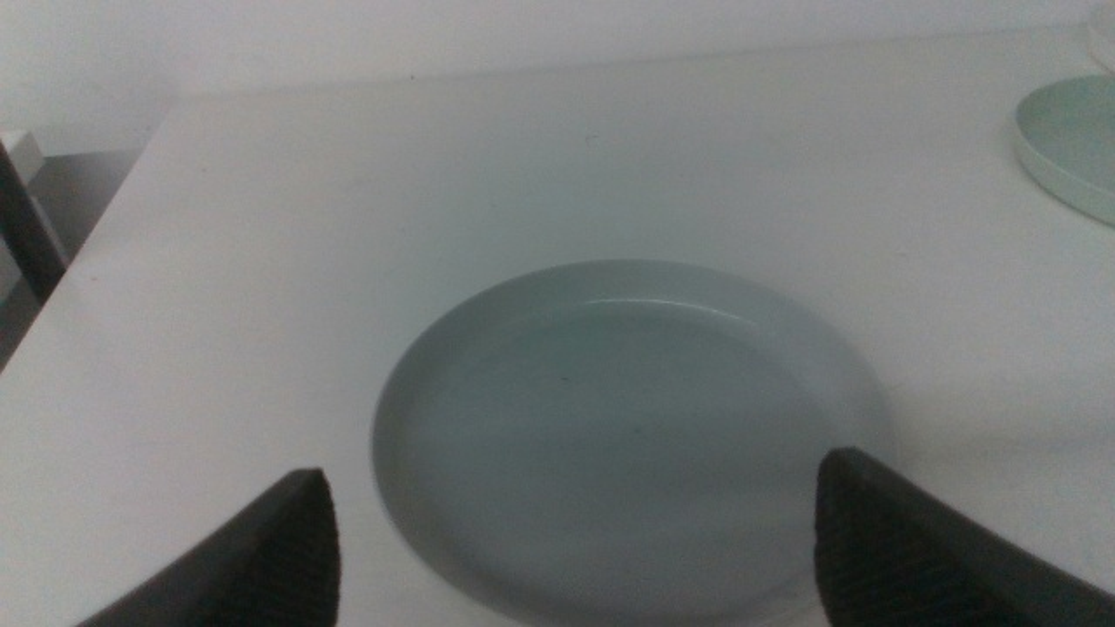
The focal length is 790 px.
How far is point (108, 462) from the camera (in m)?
0.31
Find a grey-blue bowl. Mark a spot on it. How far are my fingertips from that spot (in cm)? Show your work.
Where the fingertips would meet: pixel (583, 519), depth ≈ 11.9 cm
Grey-blue bowl: pixel (610, 418), depth ≈ 31.3 cm
Ahead = object depth - fingertip depth = 31.3 - 11.9 = 19.4 cm
Right of the fingertips ≈ 1.7 cm
Down from the fingertips ≈ 1.1 cm
Straight-line distance = √(ahead² + right² + down²) = √(19.4² + 1.7² + 1.1²) = 19.5 cm
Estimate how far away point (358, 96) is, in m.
0.59
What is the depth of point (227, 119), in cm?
56.7
